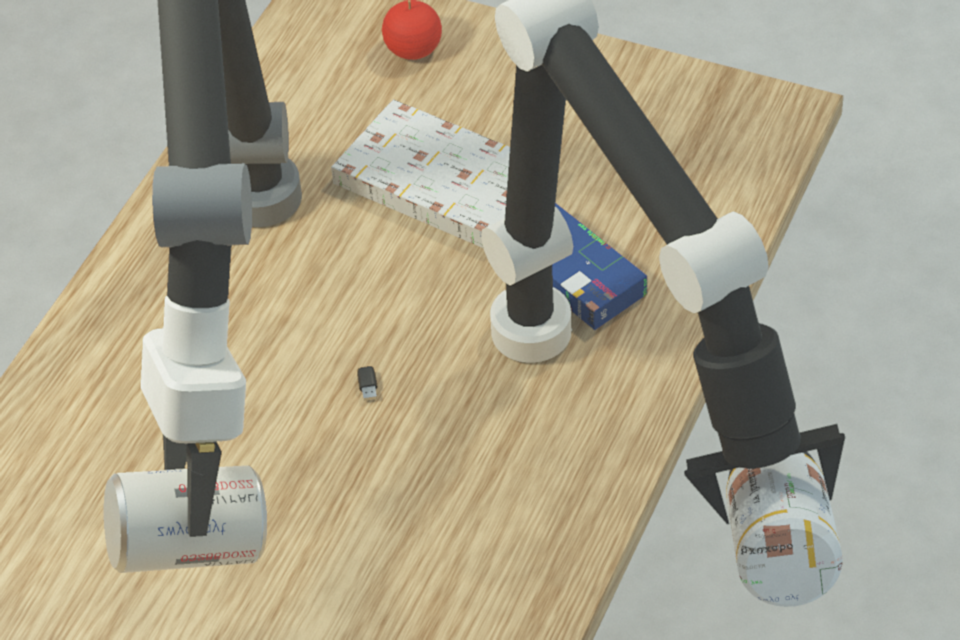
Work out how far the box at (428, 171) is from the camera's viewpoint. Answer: 7.6 ft
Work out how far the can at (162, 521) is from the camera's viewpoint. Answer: 5.8 ft
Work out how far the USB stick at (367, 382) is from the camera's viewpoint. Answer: 7.1 ft
